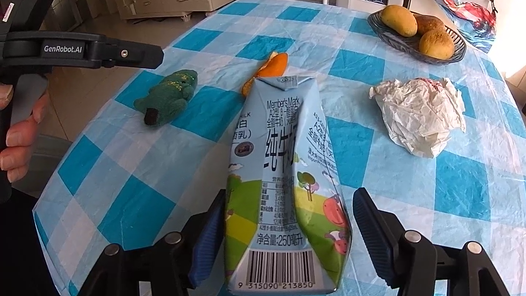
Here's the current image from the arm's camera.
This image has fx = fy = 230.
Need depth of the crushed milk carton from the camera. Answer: Somewhere near 10.1 cm.
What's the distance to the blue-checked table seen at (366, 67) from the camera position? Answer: Its depth is about 22.5 cm.
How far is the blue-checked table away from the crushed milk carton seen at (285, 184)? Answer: Roughly 17.7 cm in a straight line.
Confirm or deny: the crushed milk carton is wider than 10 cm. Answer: no
